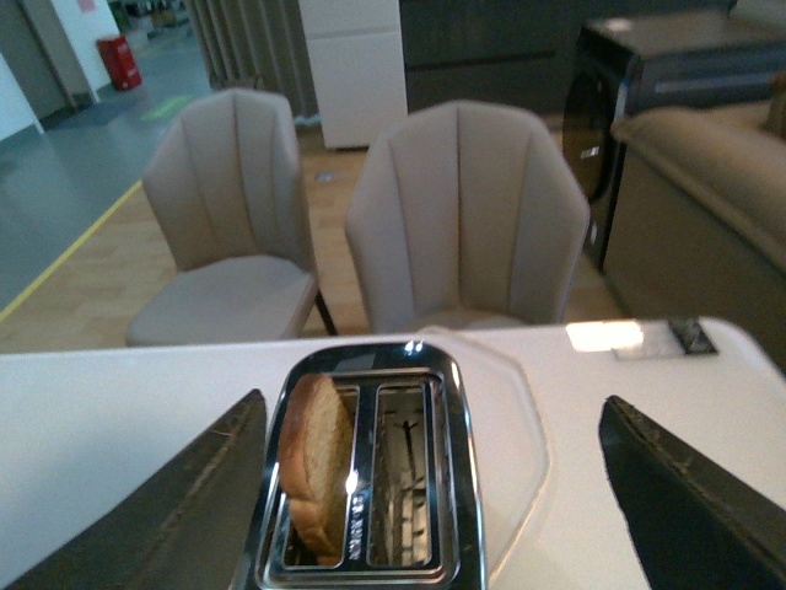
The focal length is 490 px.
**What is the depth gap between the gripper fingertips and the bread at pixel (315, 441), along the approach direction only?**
161 mm.

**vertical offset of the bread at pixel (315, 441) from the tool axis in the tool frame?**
177 mm down.

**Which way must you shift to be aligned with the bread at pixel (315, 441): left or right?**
Left.

